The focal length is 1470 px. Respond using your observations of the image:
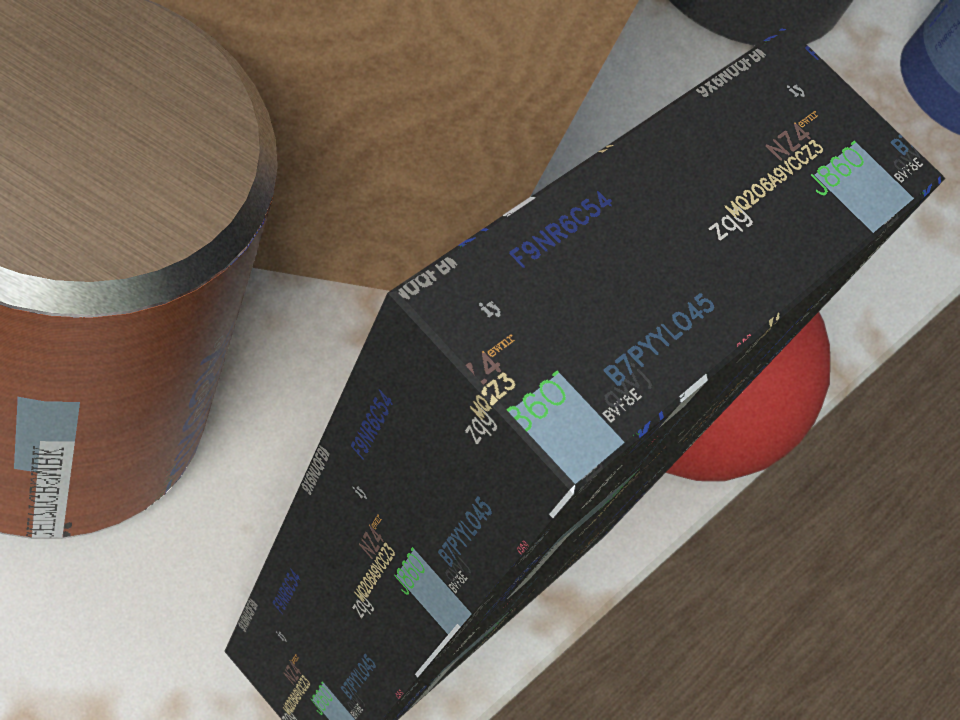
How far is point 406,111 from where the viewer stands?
0.332 metres

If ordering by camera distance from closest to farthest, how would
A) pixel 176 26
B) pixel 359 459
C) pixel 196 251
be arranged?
1. pixel 359 459
2. pixel 196 251
3. pixel 176 26

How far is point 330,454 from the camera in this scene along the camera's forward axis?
9.54 inches

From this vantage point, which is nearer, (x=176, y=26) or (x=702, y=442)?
(x=176, y=26)

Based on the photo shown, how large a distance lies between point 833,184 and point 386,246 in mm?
164

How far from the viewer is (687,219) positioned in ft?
0.734

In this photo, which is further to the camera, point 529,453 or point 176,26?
point 176,26

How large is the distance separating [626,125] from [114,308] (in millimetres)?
236

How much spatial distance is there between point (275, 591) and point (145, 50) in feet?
0.354

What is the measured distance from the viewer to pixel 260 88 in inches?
12.82

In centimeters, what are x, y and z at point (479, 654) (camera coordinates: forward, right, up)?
(35.4, 0.0, -7.1)

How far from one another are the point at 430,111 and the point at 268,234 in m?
0.065

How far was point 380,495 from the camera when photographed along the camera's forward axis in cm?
23.7

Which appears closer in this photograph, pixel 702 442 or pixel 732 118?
pixel 732 118

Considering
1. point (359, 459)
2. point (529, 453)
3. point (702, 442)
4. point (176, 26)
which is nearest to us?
point (529, 453)

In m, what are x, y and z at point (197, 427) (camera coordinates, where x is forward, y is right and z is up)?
(0.330, -0.064, -0.015)

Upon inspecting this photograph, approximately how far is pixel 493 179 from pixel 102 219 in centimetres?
12.2

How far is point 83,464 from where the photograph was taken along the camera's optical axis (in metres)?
0.302

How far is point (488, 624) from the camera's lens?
0.300 metres

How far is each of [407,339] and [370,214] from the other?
166 millimetres

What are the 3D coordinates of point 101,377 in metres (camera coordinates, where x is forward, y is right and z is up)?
(0.270, -0.070, -0.003)

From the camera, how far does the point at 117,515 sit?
334mm

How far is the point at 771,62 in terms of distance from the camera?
0.246m
